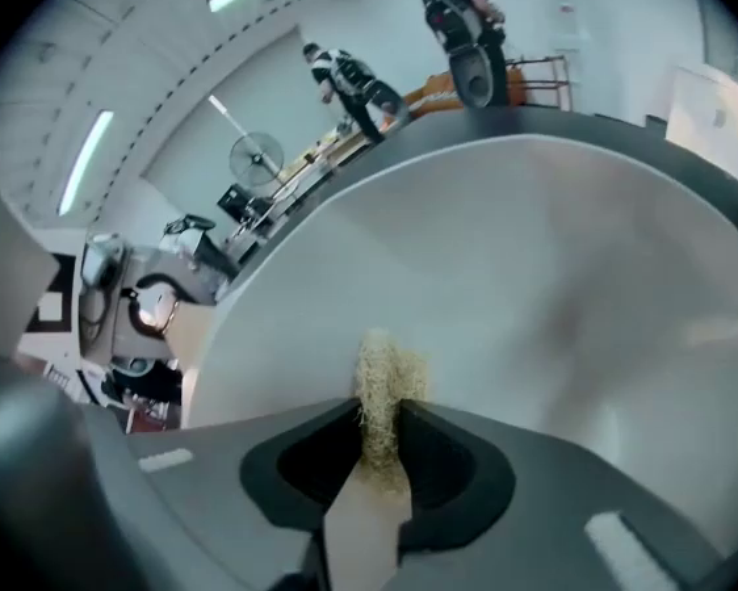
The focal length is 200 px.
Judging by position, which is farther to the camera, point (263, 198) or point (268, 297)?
point (263, 198)

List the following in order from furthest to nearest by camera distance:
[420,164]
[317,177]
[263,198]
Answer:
[317,177]
[263,198]
[420,164]

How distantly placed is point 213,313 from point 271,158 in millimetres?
3486

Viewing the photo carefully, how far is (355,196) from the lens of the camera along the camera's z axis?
0.380 feet

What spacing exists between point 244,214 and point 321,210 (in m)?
3.081

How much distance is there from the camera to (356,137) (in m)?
2.389

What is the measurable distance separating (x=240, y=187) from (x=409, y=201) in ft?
11.754

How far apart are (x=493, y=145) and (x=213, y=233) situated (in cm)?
434.3

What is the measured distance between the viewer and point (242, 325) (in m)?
0.118

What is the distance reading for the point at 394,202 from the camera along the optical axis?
11.4 cm

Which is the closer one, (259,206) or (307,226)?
(307,226)

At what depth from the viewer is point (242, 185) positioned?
2.819 m

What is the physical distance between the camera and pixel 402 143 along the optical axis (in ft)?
0.737

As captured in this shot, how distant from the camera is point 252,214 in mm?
2317

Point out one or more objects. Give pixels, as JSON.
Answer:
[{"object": "scrubber", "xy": [384, 382]}]

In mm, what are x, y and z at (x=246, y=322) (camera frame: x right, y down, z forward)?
(-81, 17, 118)

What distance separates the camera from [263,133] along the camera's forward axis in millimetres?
2460

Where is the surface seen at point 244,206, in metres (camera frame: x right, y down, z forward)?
(-1.681, -1.194, 2.333)
